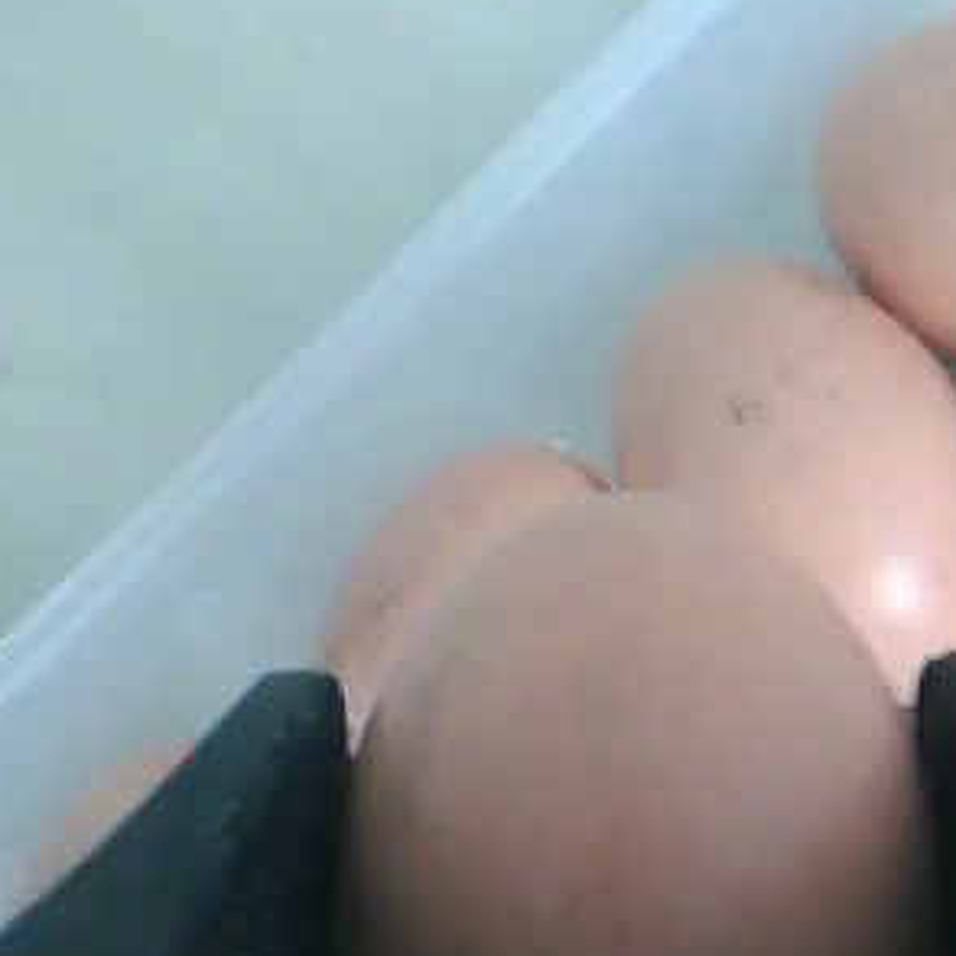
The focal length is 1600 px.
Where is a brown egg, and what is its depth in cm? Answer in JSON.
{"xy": [635, 954], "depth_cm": 8.8}
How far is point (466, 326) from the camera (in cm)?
24.2
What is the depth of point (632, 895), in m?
0.089
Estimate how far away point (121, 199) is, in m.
0.263
